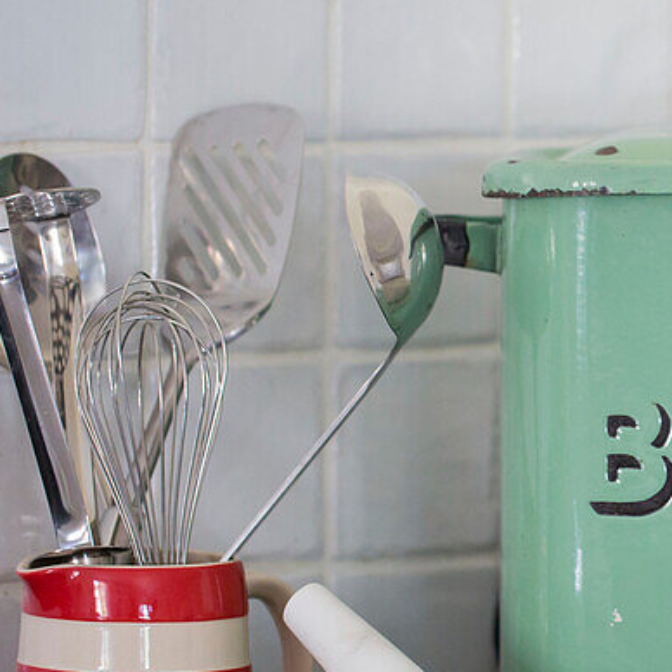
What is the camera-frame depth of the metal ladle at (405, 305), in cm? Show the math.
Edges: (362, 176), (233, 561)
Actual size parallel to the image plane ≈ 17.1 cm
Apparent size = √((362 − 233)² + (561 − 176)²) = 406 px
Focal length ≈ 4080 px
Distance = focal length × actual size / apparent size = 4080 × 17.1 / 406 = 171.8 cm
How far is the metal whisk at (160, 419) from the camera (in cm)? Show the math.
Edges: (171, 280), (138, 564)
Actual size parallel to the image plane ≈ 12.4 cm
Apparent size = √((171 − 138)² + (564 − 280)²) = 286 px
Distance = focal length × actual size / apparent size = 4080 × 12.4 / 286 = 176.9 cm
